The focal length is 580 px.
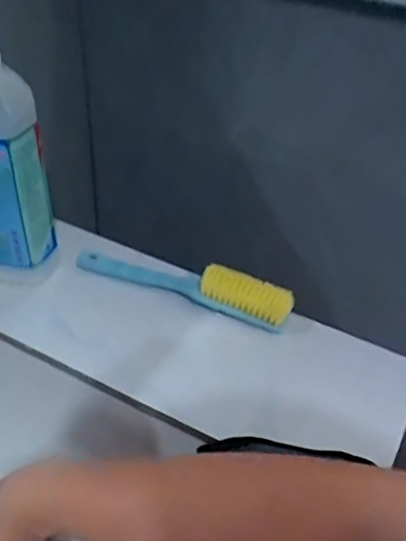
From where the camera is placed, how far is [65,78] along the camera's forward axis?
732 mm

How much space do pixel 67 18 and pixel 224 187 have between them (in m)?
0.28

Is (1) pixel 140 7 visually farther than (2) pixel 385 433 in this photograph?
Yes

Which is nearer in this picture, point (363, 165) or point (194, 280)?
point (194, 280)

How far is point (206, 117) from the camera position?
734 millimetres

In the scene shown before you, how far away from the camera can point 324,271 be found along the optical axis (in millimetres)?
827

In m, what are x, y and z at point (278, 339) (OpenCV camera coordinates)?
(0.071, 0.065, 0.550)

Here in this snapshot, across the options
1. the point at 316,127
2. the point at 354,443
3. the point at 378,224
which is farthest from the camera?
the point at 378,224

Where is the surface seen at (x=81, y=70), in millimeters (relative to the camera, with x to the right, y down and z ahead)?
(-148, -243, 734)

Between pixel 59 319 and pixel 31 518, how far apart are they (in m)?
0.23

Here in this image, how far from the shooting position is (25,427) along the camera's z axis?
1.794ft

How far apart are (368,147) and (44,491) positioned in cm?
49.1

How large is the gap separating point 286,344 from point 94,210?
1.384ft

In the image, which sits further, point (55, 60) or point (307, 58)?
point (55, 60)

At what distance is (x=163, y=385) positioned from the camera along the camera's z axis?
19.49 inches

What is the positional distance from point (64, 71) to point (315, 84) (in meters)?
0.31

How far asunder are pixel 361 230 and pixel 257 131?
189mm

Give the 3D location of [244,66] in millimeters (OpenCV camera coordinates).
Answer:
(45, -223, 667)

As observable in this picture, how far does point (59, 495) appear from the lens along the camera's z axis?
0.36m

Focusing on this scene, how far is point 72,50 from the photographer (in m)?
0.71

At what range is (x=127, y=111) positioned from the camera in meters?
0.78

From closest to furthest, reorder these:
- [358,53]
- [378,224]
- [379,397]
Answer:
1. [379,397]
2. [358,53]
3. [378,224]

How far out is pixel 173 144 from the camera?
0.79m
